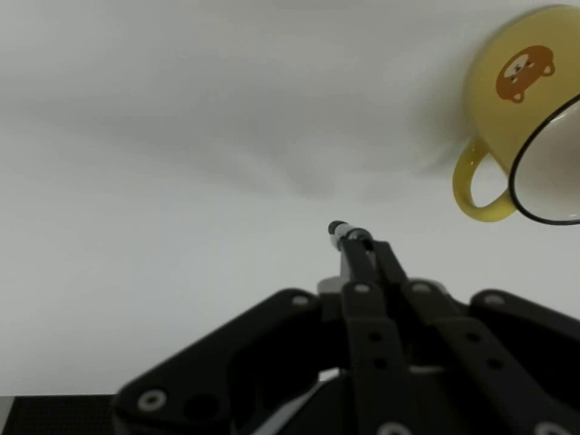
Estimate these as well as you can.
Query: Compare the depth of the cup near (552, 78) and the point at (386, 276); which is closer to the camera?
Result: The point at (386, 276)
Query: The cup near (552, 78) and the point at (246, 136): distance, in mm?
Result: 177 mm
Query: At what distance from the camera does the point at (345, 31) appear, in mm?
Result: 250 mm
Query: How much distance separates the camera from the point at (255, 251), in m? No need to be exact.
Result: 0.38 m
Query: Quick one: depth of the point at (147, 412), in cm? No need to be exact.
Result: 8 cm
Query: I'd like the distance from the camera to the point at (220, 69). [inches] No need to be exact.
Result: 10 in
